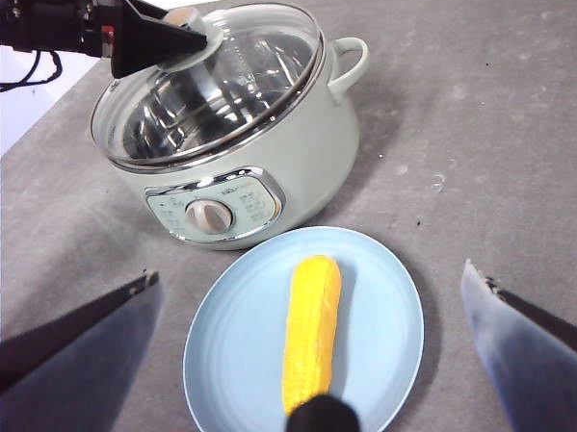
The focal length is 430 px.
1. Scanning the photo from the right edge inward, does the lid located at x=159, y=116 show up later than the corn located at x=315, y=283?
Yes
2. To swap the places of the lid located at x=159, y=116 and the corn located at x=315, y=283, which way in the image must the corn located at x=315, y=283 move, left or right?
Left
